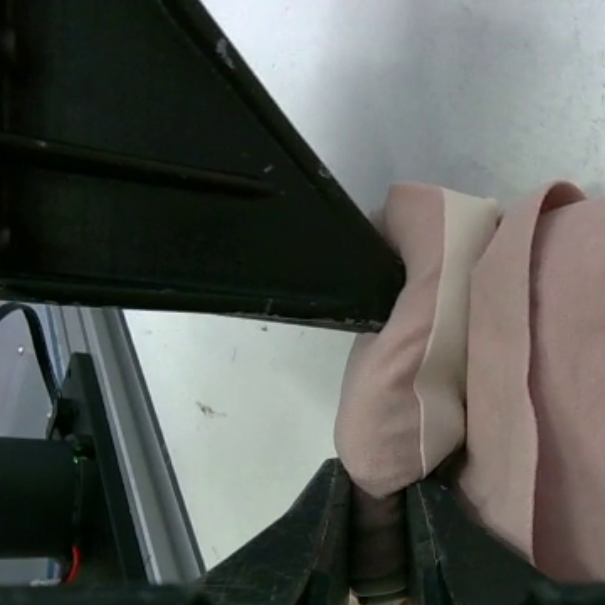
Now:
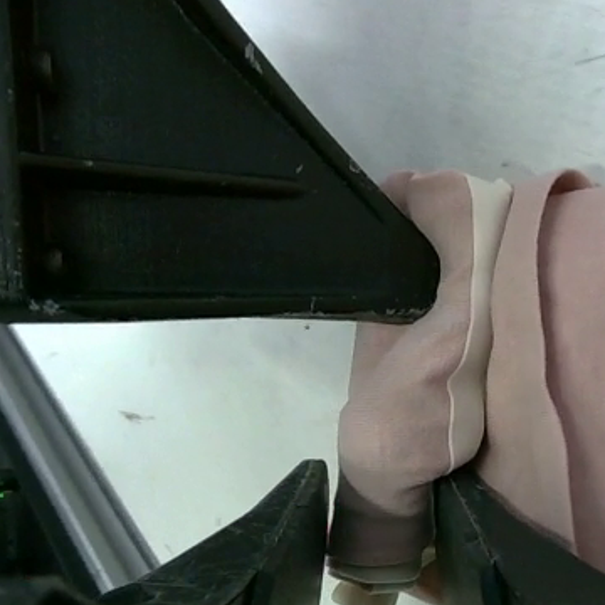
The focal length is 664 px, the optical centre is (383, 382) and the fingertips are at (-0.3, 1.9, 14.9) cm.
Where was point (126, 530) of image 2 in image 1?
[184, 520]
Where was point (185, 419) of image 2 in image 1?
[254, 420]
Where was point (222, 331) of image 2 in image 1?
[296, 337]
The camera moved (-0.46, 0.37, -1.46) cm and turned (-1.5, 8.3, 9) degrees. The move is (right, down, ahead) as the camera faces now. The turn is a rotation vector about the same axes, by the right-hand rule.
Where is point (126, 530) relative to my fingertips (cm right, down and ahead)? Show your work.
Match in image 1: (184, 520)
Lens distortion: small
Without the rotation = (184, 520) rotated by (1.5, -8.3, -9) degrees = (100, 547)
Disparity in x = 100 - 126 = -26 px
Pixels from centre = 100 - 383 = -283 px
Depth = (focal length · move right - pixels from centre · move ahead) / disparity = (664 · (-0.46) - (-283) · (-1.46)) / (-26) = (-305.44 - 413.18) / (-26) = -718.62 / (-26) = 27.6 cm
Right of the camera = (x - centre x) · depth / focal length = (126 - 383) · 27.6 / 664 = -10.7 cm
Down from the camera = (y - centre y) · depth / focal length = (530 - 382) · 27.6 / 664 = 6.2 cm
From the fingertips = (right, down, depth) - fingertips = (-10.7, 6.2, 27.6) - (-0.3, 1.9, 14.9) = (-10.4, 4.3, 12.7) cm
Between the fingers? no
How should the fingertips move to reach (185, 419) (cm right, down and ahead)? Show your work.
Match in image 1: (254, 420)
Lens distortion: small
Without the rotation = (254, 420) rotated by (1.5, -8.3, -9) degrees = (158, 432)
Disparity in x = 158 - 185 = -27 px
Pixels from centre = 158 - 383 = -225 px
Depth = (focal length · move right - pixels from centre · move ahead) / disparity = (664 · (-0.46) - (-225) · (-1.46)) / (-27) = (-305.44 - 328.5) / (-27) = -633.94 / (-27) = 23.5 cm
Right of the camera = (x - centre x) · depth / focal length = (185 - 383) · 23.5 / 664 = -7.0 cm
Down from the camera = (y - centre y) · depth / focal length = (419 - 382) · 23.5 / 664 = 1.3 cm
From the fingertips = (right, down, depth) - fingertips = (-7.0, 1.3, 23.5) - (-0.3, 1.9, 14.9) = (-6.7, -0.6, 8.6) cm
Between the fingers? no
